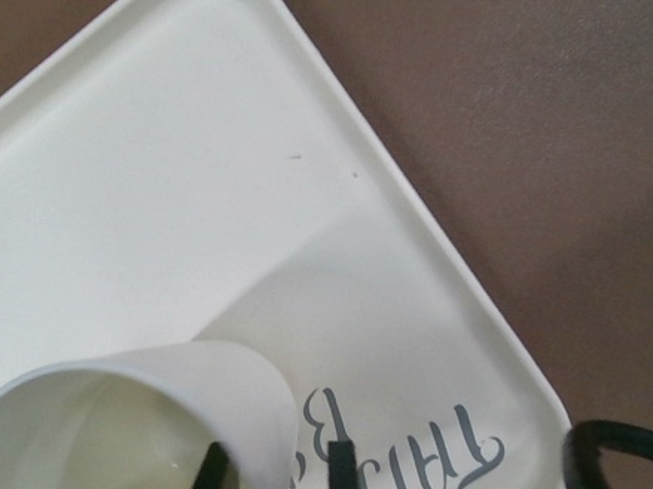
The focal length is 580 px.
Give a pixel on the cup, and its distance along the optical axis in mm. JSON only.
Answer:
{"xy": [119, 454], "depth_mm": 183}

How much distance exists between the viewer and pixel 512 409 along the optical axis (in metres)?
0.187

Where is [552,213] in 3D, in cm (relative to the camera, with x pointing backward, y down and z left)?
(-18.8, -1.0, -7.4)

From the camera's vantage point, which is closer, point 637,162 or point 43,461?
point 43,461

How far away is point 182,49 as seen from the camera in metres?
0.202

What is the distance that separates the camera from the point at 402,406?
7.58 inches

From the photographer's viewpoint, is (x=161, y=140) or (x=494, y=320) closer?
(x=494, y=320)

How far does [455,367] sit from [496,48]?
0.106 metres

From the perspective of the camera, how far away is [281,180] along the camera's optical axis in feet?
0.652

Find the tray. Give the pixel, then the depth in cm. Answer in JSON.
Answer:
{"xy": [164, 140], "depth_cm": 20.4}

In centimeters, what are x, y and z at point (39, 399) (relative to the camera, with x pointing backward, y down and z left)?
(-14.9, 4.1, 7.6)

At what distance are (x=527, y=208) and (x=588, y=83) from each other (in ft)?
0.145

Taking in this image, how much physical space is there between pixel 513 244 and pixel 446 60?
65 millimetres

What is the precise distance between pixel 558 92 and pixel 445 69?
1.46 inches

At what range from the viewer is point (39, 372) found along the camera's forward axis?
13.8 centimetres

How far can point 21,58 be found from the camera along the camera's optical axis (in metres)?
0.213

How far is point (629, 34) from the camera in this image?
0.186 m

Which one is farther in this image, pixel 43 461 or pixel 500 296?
pixel 500 296

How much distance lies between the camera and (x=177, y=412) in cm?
19.9
